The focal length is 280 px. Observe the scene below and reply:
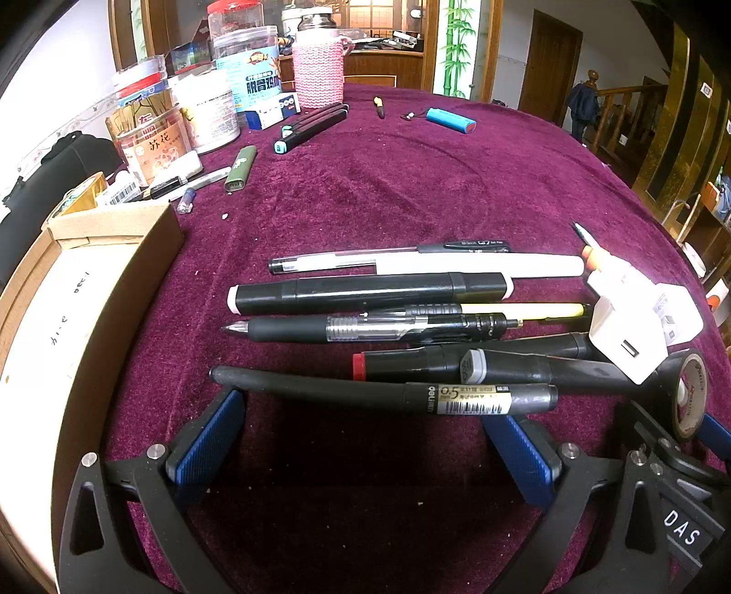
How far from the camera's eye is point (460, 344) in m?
0.113

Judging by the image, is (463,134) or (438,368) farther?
(463,134)

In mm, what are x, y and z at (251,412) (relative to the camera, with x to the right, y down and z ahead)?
(-48, 45, 108)

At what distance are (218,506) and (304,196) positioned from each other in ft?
0.675

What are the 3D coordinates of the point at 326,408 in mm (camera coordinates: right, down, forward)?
(-15, 42, 111)

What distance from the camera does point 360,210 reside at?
0.190m

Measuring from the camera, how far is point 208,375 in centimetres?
11.7

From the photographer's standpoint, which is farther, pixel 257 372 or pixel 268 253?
pixel 268 253

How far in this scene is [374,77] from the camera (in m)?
0.824

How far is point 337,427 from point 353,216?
136 millimetres

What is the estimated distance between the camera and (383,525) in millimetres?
82

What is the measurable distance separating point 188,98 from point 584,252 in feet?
1.417

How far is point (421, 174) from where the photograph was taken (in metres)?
0.224

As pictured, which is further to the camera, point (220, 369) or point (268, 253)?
point (268, 253)

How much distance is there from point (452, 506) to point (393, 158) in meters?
0.272

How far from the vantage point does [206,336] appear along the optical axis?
5.08 inches

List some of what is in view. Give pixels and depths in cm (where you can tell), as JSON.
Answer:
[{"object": "clear-barrelled pen", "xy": [369, 326]}, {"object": "pink-sleeved bottle", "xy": [319, 68], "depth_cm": 30.3}, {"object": "open cardboard box", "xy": [77, 320]}, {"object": "red-ended marker", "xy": [411, 366], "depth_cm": 10.6}, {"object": "green lighter", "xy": [241, 167], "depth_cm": 22.2}, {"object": "thick black marker", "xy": [369, 292], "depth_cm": 13.2}]

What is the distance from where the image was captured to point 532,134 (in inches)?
13.98
